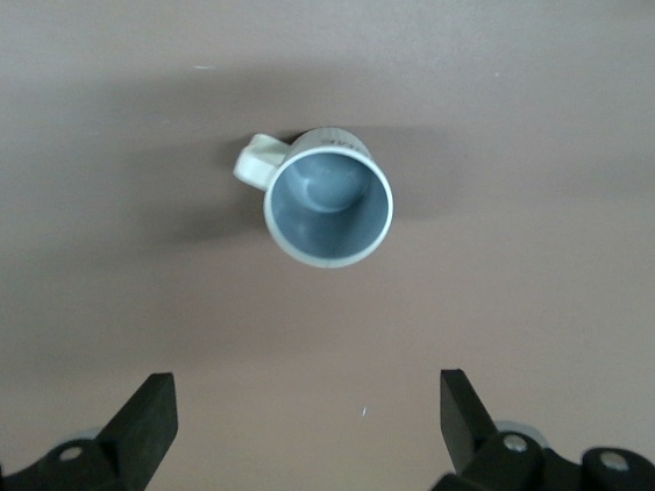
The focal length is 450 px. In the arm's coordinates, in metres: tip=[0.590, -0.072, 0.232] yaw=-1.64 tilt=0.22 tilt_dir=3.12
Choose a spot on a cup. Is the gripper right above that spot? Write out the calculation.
Cup: pixel (327, 191)
Going straight down, the gripper lands at: (320, 192)
Offset right in the image ≈ 0.006 m
Offset up in the image ≈ 0.001 m
Image right, in the arm's axes = (cos(yaw), sin(yaw)) = (cos(-1.64), sin(-1.64)) = (-0.069, -0.998)
Image up, in the arm's axes = (-sin(yaw), cos(yaw)) = (0.998, -0.069)
Move = offset right · image right + offset up · image up = 0.006 · (-0.069, -0.998) + 0.001 · (0.998, -0.069) = (0.001, -0.006) m
Target = tip + move = (0.590, -0.072) + (0.001, -0.006) = (0.591, -0.078) m
Length of the move = √(0.001² + (-0.006)²) = 0.006 m
Lined up (within 0.02 m)? 0.006 < 0.02, so yes
